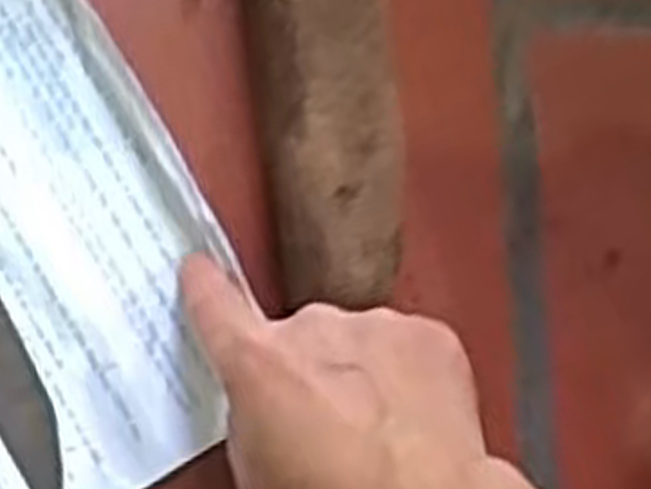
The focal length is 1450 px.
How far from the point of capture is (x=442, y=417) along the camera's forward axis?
1.444 feet

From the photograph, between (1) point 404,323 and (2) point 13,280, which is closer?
(1) point 404,323

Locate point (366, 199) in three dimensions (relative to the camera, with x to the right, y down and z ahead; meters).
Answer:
(0.014, -0.016, 0.512)

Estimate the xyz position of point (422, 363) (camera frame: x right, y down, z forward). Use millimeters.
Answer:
(30, 37, 458)

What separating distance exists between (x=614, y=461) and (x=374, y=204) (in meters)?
0.143

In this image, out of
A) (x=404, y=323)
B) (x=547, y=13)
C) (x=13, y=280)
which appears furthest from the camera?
(x=547, y=13)

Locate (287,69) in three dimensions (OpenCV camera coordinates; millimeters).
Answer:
(-14, -64, 534)

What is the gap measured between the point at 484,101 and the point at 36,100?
18.2 cm

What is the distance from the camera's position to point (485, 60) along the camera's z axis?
1.986 feet

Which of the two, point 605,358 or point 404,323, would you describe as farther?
point 605,358

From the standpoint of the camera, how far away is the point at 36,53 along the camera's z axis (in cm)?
55.0

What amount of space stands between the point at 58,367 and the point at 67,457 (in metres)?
0.033

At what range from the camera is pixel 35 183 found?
0.539 metres

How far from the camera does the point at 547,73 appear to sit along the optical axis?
605 mm

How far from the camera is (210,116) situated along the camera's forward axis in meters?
0.556

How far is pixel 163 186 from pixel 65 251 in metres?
0.045

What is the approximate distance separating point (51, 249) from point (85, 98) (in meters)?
0.061

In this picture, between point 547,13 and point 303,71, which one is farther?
point 547,13

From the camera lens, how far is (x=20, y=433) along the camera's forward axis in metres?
0.516

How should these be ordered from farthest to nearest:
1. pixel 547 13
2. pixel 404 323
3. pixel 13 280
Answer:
pixel 547 13
pixel 13 280
pixel 404 323

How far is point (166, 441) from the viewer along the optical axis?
0.524 m

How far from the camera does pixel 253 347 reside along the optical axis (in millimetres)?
457
